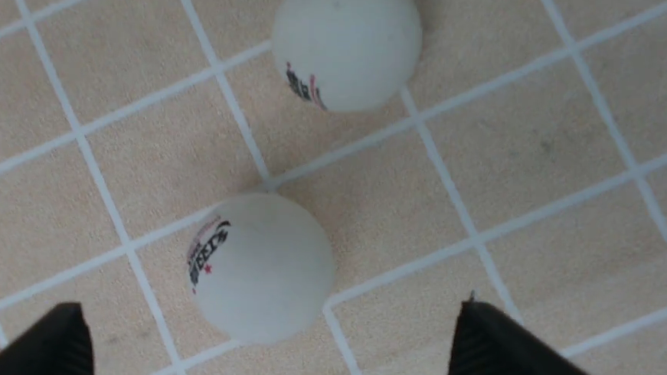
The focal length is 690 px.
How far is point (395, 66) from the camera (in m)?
0.173
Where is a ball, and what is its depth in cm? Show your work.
Position in the image: (346, 40)
Edges: (271, 37), (421, 37)
Size in the image = 421 - 271 = 150 px
Physical size ≈ 3.8 cm
Distance from the camera = focal length · physical size / size in the image = 690 · 3.8 / 150 = 17.5 cm
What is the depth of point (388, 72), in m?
0.173
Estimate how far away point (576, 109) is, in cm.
19.8
